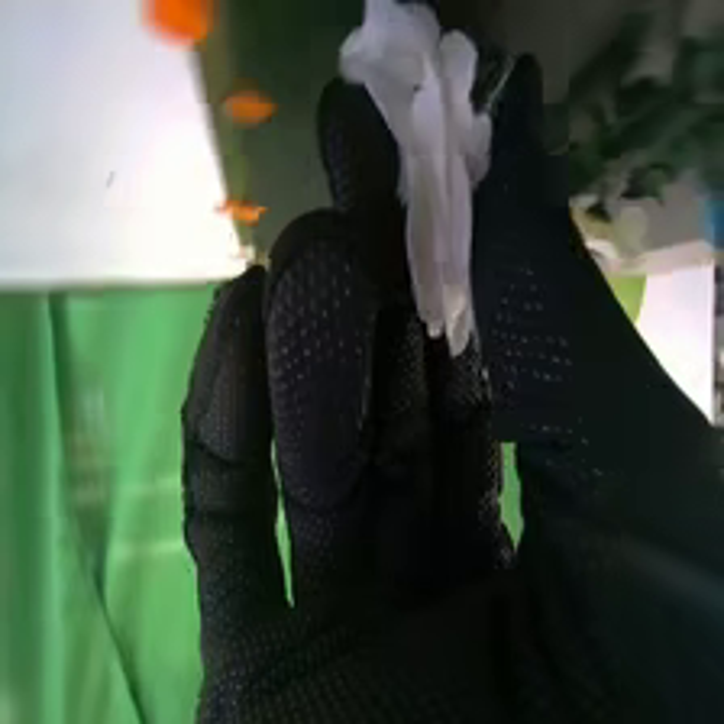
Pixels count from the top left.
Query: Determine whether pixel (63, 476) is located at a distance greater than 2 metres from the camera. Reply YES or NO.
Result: NO
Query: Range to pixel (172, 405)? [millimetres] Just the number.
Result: 1157
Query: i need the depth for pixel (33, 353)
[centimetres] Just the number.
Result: 103.8
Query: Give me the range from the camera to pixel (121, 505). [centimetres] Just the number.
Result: 112.7
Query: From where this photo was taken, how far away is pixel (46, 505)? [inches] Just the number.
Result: 41.6
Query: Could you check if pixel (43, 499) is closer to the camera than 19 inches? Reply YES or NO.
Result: NO
